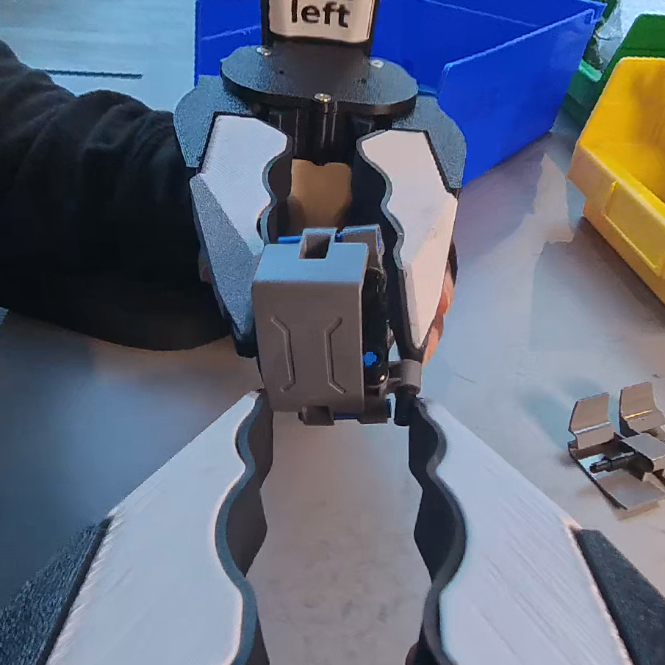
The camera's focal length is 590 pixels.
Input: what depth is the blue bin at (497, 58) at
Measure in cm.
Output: Maybe 44cm.
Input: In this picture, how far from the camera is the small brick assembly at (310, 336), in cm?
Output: Roughly 13cm.
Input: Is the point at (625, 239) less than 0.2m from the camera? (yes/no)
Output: No
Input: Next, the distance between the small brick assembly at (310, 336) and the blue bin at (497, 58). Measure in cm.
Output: Roughly 37cm.
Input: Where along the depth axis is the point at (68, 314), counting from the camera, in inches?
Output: Around 13in.
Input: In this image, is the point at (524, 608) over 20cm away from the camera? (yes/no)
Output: No
